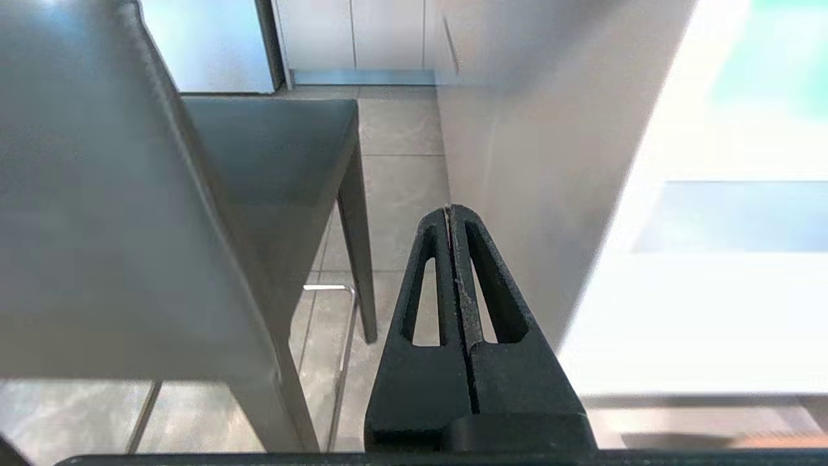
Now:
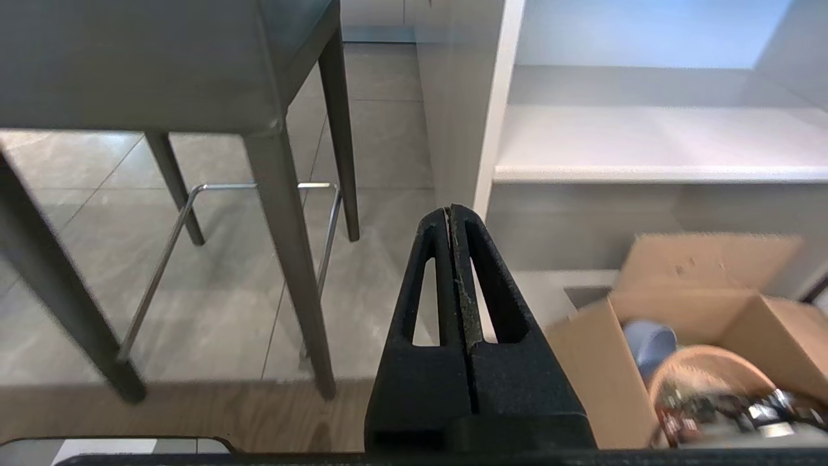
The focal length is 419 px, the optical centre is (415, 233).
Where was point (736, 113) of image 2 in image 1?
out of view
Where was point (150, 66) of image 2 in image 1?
[90, 331]
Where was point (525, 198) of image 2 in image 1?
hidden
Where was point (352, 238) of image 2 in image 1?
[369, 340]
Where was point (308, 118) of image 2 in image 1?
hidden
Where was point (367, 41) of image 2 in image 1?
[382, 84]
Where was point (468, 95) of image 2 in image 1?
[520, 254]
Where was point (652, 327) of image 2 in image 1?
out of view
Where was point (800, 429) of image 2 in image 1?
out of view
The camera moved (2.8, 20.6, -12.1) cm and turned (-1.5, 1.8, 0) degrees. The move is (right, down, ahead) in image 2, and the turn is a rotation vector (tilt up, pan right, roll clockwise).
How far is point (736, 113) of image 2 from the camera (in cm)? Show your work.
Match in image 1: out of view, so can't triangulate
Depth ≈ 65.2 cm
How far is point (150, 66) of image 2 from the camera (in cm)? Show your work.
Match in image 1: (90, 331)
Lens distortion: small
Corrected for the turn = (90, 331) rotated by (1.5, -1.8, 0) degrees = (70, 322)
Parallax in y = 322 - 66 = 256 px
Pixels from centre = 322 - 233 = 89 px
Depth = (focal length × move down - pixels from centre × move ahead) / parallax = (419 × 20.6 - 89 × (-12.1)) / 256 = (8631.4 - (-1076.9)) / 256 = 9708.3 / 256 = 37.9 cm
